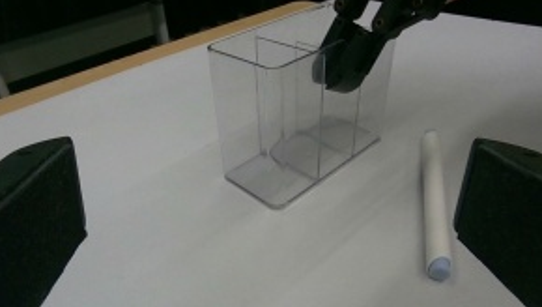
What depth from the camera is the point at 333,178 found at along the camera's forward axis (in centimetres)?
30.9

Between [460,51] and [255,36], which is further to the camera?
[460,51]

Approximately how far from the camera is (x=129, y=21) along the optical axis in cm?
189.3

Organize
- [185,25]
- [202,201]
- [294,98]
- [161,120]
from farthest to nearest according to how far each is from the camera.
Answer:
[185,25]
[161,120]
[202,201]
[294,98]

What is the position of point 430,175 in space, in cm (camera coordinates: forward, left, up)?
(28.9, -11.0, -1.5)

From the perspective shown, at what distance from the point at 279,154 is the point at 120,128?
20.4 centimetres

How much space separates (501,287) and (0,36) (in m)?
2.10

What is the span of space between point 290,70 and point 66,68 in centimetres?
195.9

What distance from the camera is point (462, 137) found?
34.7 centimetres

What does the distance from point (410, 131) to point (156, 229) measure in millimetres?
227

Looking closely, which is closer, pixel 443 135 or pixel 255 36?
pixel 255 36

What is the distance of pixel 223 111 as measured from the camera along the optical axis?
10.80 inches

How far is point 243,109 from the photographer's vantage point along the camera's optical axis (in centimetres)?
25.6

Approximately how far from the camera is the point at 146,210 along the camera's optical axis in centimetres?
28.7

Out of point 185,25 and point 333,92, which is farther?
point 185,25

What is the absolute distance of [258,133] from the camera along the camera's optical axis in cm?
25.7

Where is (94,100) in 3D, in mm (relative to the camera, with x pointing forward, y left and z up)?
(441, 197, 59)

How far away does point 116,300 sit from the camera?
22.2 cm

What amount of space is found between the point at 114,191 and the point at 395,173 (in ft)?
0.70

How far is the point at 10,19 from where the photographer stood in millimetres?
1767

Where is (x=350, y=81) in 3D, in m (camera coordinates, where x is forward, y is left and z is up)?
(0.261, -0.049, 0.045)

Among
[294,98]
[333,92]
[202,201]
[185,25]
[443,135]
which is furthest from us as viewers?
[185,25]

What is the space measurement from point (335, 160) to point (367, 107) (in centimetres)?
4.5
